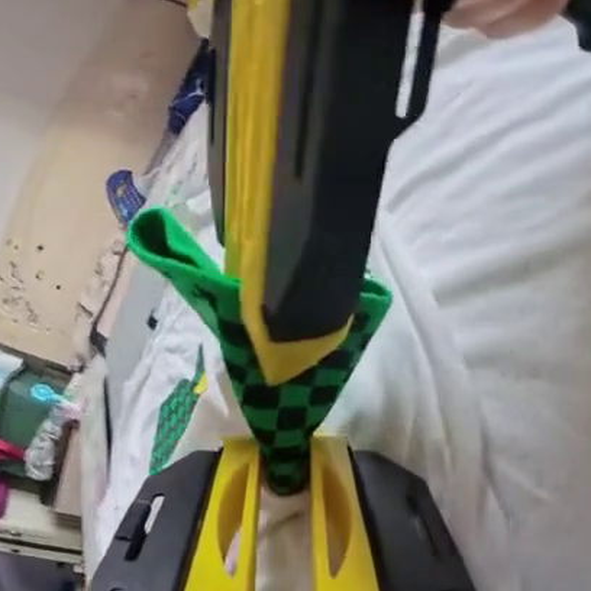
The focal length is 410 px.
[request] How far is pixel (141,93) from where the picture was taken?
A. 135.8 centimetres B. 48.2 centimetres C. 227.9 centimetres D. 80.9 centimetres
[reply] C.
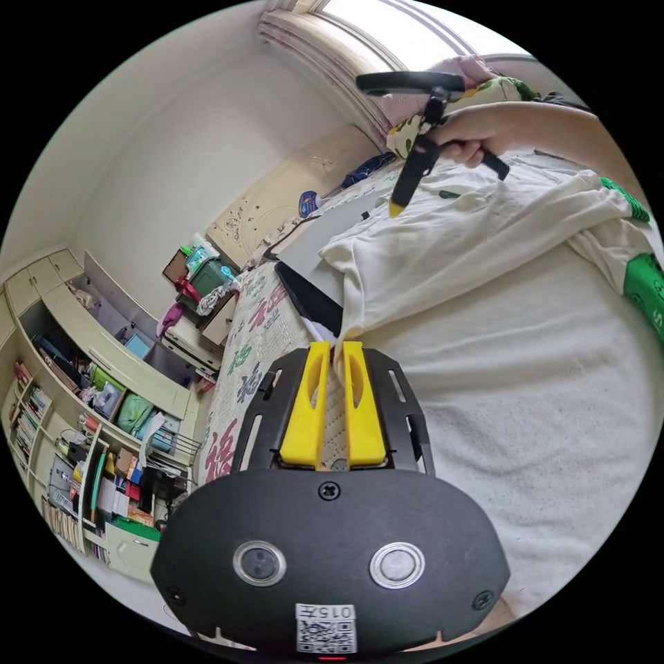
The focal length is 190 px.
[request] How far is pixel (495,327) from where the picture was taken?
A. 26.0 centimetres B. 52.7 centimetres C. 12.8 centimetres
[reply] C.
